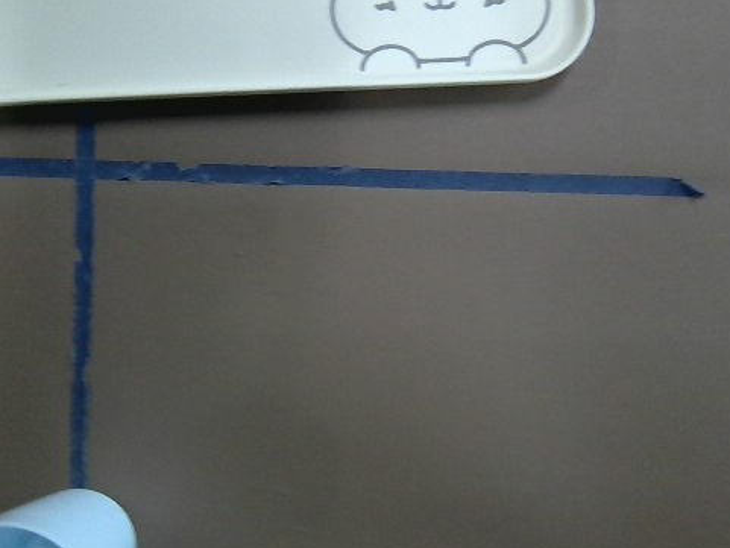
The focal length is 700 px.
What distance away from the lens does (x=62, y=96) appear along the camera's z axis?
35.2 centimetres

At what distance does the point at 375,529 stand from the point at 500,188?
18.8 centimetres

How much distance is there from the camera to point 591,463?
0.363 meters

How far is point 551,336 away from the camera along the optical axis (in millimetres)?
364

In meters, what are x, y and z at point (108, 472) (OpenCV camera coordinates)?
(-0.133, 0.103, 0.363)

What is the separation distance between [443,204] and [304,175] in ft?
0.242

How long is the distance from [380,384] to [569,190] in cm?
14.1

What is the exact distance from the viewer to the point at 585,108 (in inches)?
14.36

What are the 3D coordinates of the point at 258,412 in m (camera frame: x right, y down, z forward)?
(-0.055, 0.072, 0.363)

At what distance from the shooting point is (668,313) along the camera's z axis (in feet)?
1.193

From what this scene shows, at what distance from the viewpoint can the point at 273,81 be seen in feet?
1.185

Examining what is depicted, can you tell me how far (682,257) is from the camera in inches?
14.33

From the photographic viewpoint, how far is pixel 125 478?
0.363 m

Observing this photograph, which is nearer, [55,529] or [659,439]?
[55,529]

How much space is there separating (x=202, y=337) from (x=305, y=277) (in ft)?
0.204

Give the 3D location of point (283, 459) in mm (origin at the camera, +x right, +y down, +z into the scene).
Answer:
(-43, 96, 363)

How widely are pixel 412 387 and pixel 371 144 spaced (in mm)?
128

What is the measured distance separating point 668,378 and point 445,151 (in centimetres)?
16.6

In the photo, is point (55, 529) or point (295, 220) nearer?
point (55, 529)

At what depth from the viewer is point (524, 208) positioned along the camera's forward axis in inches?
14.34

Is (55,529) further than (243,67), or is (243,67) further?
(243,67)
